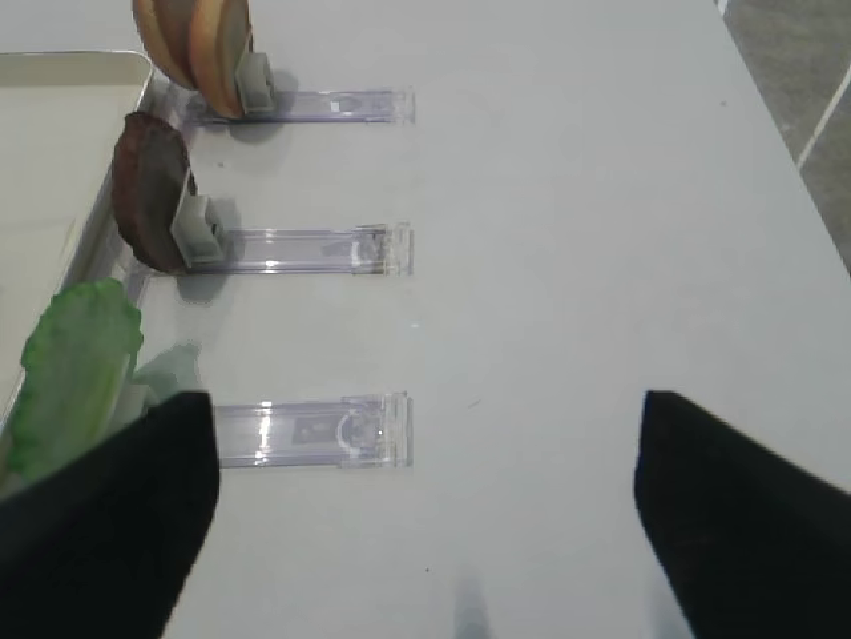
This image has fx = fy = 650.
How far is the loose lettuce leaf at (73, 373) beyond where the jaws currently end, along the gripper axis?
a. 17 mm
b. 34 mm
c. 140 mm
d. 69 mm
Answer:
c. 140 mm
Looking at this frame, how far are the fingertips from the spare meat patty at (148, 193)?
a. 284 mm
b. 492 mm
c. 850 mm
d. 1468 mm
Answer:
a. 284 mm
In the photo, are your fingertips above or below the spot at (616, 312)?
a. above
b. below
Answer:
b. below
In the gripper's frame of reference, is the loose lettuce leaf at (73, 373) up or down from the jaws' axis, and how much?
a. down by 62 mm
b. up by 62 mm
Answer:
a. down by 62 mm
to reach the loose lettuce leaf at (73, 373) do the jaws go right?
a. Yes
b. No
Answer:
b. No
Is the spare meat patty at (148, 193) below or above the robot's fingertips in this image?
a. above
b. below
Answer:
a. above
